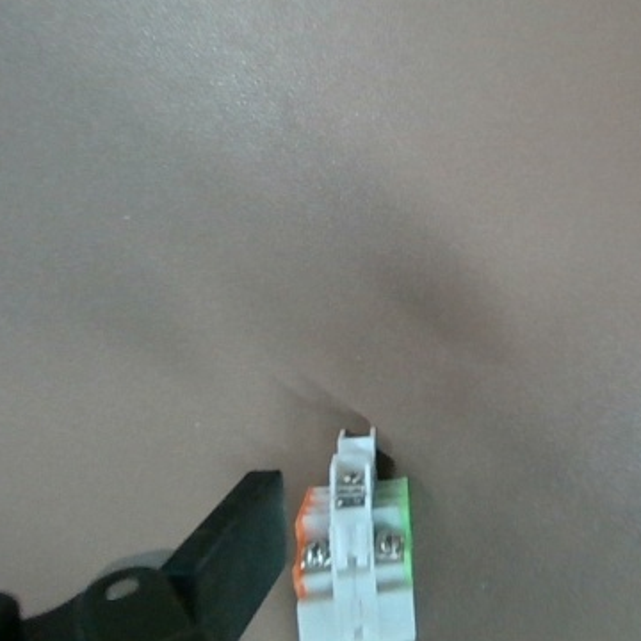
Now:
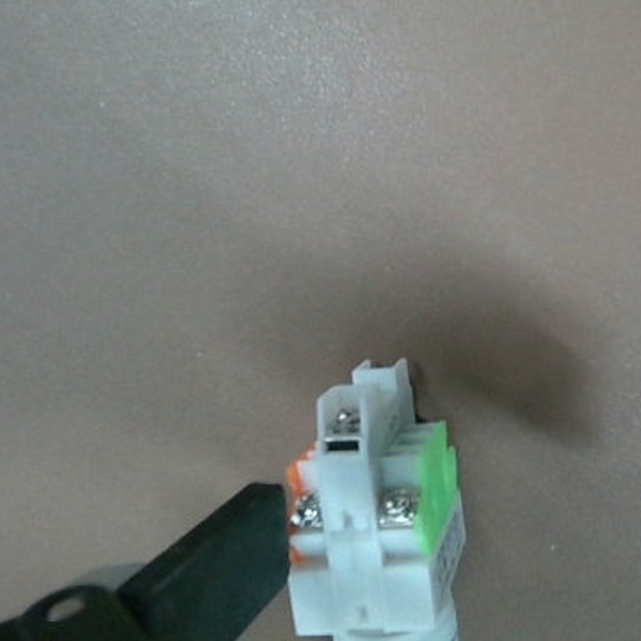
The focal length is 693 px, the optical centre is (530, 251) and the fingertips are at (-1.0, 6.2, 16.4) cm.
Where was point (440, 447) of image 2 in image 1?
[406, 498]
